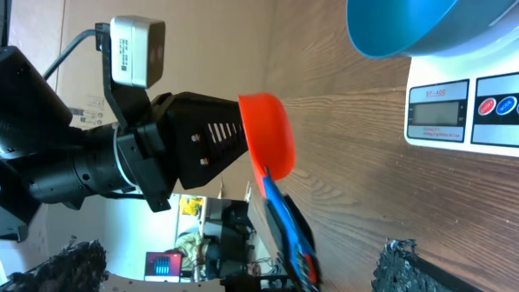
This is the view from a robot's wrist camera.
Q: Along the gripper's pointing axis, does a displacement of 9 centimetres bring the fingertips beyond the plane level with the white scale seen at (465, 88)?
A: nope
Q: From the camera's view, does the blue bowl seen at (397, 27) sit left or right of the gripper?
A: right
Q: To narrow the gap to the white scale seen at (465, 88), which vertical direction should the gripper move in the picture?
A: up
